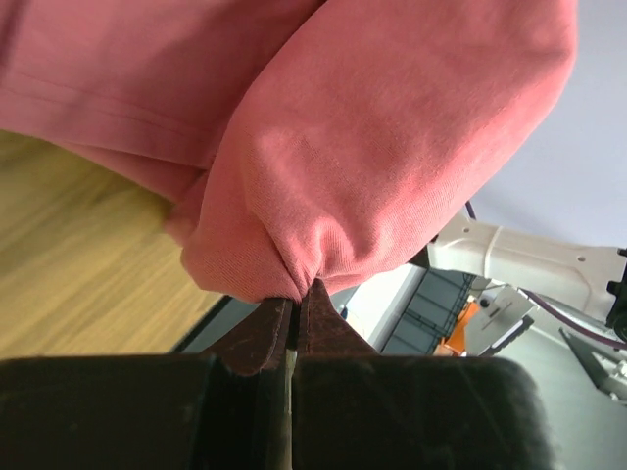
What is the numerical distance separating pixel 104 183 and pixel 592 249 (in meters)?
0.436

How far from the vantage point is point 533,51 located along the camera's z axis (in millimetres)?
159

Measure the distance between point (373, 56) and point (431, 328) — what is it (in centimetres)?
275.9

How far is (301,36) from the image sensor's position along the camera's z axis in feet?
0.566

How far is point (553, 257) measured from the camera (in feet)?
1.300

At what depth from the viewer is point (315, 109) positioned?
0.520 feet

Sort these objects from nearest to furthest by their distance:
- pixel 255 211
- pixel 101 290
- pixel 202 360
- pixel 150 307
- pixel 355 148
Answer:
pixel 202 360
pixel 255 211
pixel 355 148
pixel 101 290
pixel 150 307

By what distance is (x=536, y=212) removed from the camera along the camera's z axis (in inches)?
30.08

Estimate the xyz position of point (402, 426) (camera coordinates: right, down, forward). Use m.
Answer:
(0.007, 0.014, 0.030)

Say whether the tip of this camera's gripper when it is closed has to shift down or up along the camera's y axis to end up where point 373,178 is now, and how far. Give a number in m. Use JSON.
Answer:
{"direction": "up", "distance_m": 0.040}

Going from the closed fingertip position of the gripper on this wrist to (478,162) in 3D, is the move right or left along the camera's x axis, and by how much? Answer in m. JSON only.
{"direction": "right", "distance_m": 0.074}

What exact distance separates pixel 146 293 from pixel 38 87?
0.153 metres

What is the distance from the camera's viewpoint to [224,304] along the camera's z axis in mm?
389

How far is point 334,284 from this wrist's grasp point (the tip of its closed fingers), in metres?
0.015

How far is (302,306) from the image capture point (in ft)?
0.356

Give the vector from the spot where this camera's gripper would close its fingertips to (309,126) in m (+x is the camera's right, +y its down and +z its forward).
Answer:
(0.003, -0.062, 0.004)

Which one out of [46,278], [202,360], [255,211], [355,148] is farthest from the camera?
[46,278]

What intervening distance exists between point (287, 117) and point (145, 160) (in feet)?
0.293

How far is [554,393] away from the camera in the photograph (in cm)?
277.0

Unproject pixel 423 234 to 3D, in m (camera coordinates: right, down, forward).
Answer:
(0.045, -0.003, 0.161)

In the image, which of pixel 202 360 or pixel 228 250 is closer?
pixel 202 360

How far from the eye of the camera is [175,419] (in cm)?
3.0

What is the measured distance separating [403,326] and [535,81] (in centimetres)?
271.2

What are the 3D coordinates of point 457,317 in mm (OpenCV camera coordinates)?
(1015, 556, 2753)

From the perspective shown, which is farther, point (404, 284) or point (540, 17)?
point (404, 284)

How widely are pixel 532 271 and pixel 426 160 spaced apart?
318 millimetres

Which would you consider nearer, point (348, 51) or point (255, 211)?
point (255, 211)
